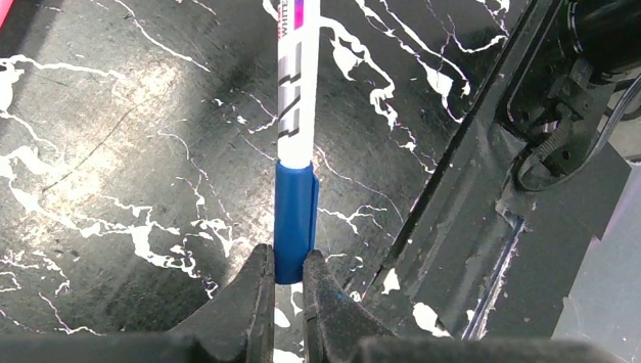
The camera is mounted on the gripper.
farther from camera: the spot at pixel x=316, y=123 than the blue cap @ x=296, y=217? (yes/no) Answer: Yes
Is it the spot at pixel x=241, y=274 or the spot at pixel x=202, y=167 that's farther from the camera? Answer: The spot at pixel x=202, y=167, by depth.
The spot at pixel x=524, y=139 or the white marker @ x=294, y=79, which one's closer? Answer: The white marker @ x=294, y=79, I think.
For this image, determine the depth of the spot at pixel x=369, y=283. No need to be exact. Answer: The spot at pixel x=369, y=283 sits about 0.23 metres away.
